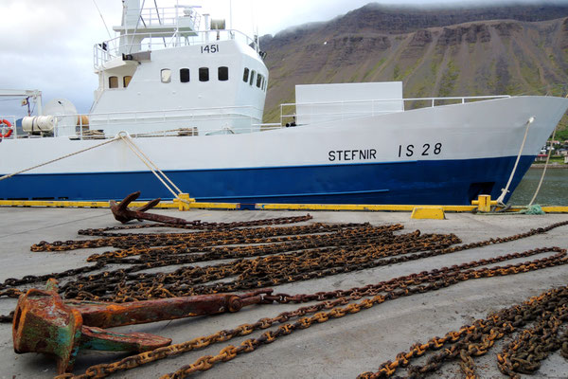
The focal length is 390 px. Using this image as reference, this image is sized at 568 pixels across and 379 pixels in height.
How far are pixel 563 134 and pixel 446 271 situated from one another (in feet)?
280

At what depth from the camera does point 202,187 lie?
30.8 feet

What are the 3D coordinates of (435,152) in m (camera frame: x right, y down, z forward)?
(3.27, -0.81, 8.31)

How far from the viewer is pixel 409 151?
27.6ft

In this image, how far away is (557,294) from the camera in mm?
2785

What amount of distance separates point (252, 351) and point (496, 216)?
5547mm

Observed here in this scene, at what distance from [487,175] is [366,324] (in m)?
7.30

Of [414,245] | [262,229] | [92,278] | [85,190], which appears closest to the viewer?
[92,278]

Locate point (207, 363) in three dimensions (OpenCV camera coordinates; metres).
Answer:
(-0.37, 0.84, 1.87)

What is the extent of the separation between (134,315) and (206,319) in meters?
0.49

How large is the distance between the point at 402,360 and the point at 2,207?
30.3 ft

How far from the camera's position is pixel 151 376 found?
6.08ft

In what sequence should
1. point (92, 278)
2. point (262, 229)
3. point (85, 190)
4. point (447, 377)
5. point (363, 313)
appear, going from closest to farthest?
point (447, 377), point (363, 313), point (92, 278), point (262, 229), point (85, 190)

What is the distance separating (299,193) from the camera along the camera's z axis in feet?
29.3

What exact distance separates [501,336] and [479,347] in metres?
0.21

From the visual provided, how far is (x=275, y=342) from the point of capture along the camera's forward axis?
2.20 metres

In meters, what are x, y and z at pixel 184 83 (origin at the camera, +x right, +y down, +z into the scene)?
(-2.68, -2.83, 10.34)

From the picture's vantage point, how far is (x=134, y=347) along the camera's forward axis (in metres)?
1.95

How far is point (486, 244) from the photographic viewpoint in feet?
14.3

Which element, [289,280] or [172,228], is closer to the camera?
[289,280]

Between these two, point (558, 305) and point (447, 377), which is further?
point (558, 305)

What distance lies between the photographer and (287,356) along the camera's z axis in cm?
206

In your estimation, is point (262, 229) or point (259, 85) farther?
point (259, 85)
